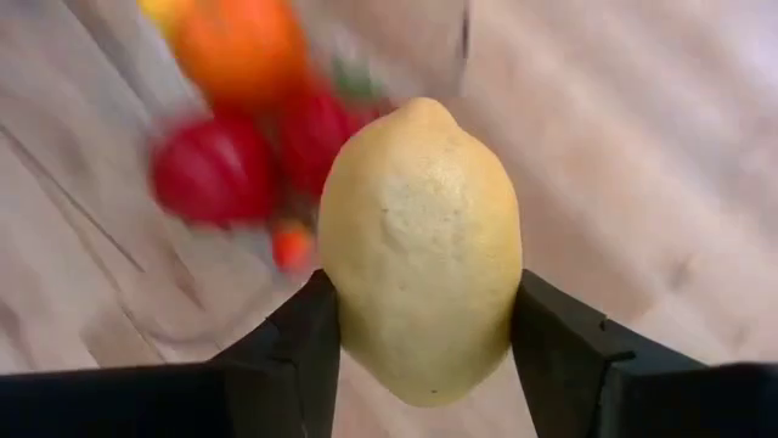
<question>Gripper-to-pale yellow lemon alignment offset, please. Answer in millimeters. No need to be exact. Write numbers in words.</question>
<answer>Six millimetres to the left, twenty-one millimetres up</answer>
